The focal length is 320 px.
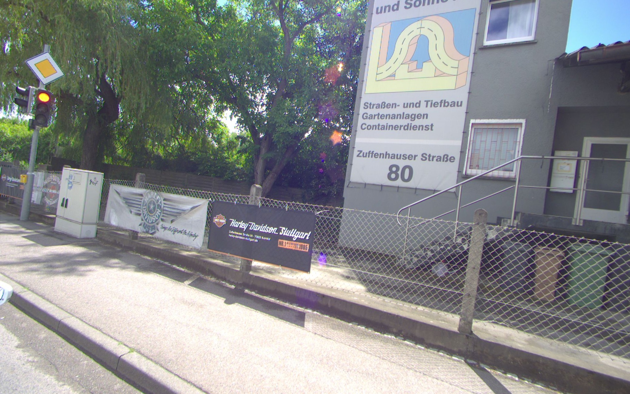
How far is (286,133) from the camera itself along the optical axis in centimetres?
1440

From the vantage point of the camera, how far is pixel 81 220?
663 cm

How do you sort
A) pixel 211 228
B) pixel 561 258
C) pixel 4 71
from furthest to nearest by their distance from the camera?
pixel 4 71 > pixel 561 258 > pixel 211 228

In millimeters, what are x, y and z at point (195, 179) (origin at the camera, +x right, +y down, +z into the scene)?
(-7005, -1493, 18777)

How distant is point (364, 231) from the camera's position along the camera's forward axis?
9.51 meters

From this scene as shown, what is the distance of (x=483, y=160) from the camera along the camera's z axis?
329 inches

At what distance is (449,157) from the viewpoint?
27.8ft

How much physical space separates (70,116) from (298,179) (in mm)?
12405

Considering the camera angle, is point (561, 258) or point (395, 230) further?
point (395, 230)

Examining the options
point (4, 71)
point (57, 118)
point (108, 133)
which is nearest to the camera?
point (4, 71)

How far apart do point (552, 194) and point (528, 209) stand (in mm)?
827

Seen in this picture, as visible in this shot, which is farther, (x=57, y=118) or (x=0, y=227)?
(x=57, y=118)

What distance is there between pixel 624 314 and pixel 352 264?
4745mm

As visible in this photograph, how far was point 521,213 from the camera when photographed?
20.6 ft

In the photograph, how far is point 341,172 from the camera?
717 inches

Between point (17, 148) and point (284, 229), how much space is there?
118 feet

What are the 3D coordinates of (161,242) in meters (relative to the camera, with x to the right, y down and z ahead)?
(-3.42, 0.79, 7.17)

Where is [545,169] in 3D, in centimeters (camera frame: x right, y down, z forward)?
(528, -81, 746)

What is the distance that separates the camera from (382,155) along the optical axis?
9.41 metres

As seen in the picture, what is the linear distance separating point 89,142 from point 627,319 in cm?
2296

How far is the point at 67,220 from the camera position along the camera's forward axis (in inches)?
273

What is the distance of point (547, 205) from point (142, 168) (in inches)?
807

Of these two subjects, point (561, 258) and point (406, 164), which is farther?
point (406, 164)
